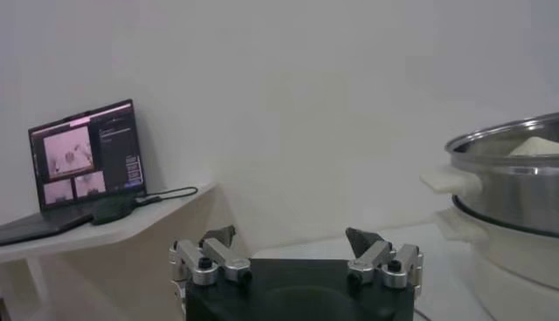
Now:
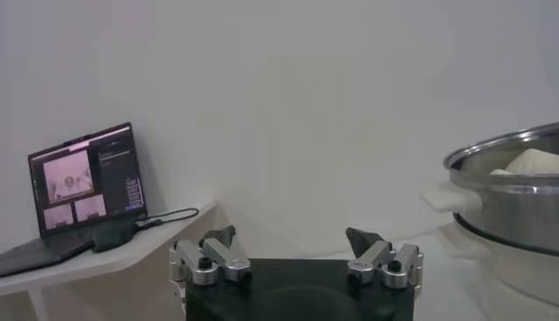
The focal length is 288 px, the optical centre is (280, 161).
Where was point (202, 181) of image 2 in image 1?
[202, 162]
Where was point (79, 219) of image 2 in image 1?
[79, 194]
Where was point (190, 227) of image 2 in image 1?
[189, 204]
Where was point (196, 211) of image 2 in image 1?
[196, 190]
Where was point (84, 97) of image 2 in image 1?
[85, 72]
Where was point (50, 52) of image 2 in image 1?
[51, 25]
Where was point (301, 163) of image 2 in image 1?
[302, 147]
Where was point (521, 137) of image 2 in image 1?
[526, 125]
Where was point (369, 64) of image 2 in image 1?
[376, 49]
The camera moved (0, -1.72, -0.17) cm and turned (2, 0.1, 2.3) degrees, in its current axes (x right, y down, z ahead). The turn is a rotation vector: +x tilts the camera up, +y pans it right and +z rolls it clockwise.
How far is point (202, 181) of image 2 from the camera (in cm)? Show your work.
In image 1: (202, 162)
Lens distortion: small
With the camera's turn undone = (202, 162) rotated by (-2, -0.1, -2.3) degrees = (202, 175)
Parallax in y = 175 - 181 = -6 px, too small to triangulate
Estimated depth: about 77.4 cm
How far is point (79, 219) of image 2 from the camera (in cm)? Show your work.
In image 1: (79, 194)
Lens distortion: small
With the camera's turn undone = (79, 194) rotated by (-2, -0.1, -2.3) degrees = (79, 212)
Parallax in y = 212 - 219 = -7 px, too small to triangulate
Estimated depth: about 81.9 cm
